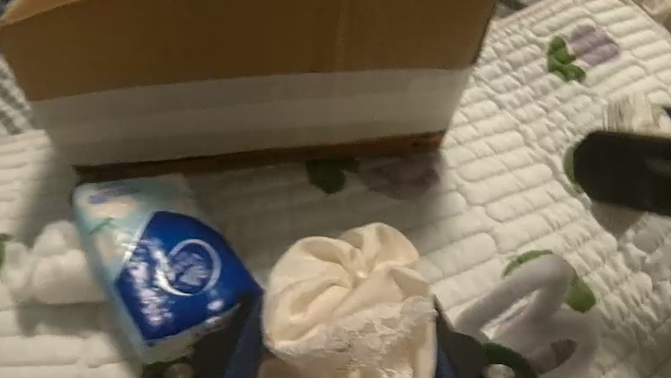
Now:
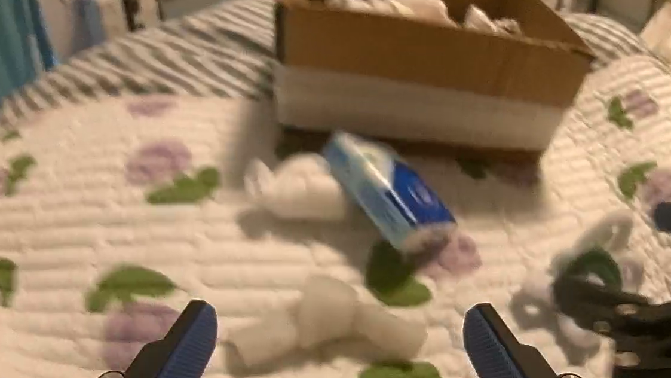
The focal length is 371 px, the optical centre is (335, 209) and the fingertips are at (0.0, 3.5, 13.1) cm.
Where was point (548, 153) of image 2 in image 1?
[457, 130]
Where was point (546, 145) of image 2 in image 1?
[446, 122]
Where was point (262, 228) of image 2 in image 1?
[36, 318]
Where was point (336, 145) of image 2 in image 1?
[77, 208]
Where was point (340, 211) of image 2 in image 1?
[100, 293]
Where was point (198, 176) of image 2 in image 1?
out of view
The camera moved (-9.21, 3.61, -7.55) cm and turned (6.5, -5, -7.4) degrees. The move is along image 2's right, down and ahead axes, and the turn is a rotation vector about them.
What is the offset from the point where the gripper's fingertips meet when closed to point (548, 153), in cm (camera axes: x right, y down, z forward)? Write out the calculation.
Same point in image 1: (457, 130)
Lens distortion: too large to triangulate
Depth ≈ 28.7 cm
Right of the camera ≈ 19.0 cm
Down from the camera ≈ -4.9 cm
Offset = (right, down, depth) − fingertips = (19.0, -4.9, 28.7) − (0.0, 3.5, 13.1) = (19.0, -8.4, 15.6) cm
Is that point where the fingertips would close? no
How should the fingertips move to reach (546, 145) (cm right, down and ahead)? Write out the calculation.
Same point in image 1: (446, 122)
Lens distortion: too large to triangulate
Depth ≈ 25.7 cm
Right of the camera ≈ 16.8 cm
Down from the camera ≈ -5.1 cm
Offset = (right, down, depth) − fingertips = (16.8, -5.1, 25.7) − (0.0, 3.5, 13.1) = (16.8, -8.6, 12.6) cm
Is that point where the fingertips would close? no
